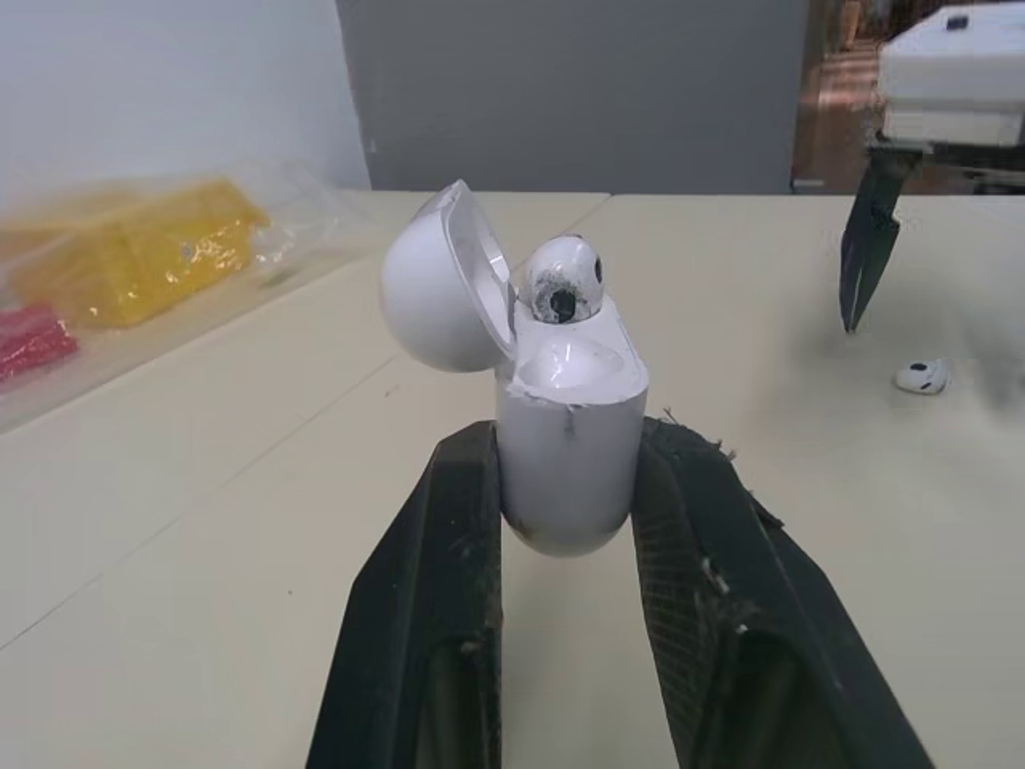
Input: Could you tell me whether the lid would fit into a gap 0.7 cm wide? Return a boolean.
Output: False
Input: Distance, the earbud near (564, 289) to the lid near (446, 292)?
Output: 1.6 cm.
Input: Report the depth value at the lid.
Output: 7.5 cm.
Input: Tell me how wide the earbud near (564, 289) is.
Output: 1.0 cm.
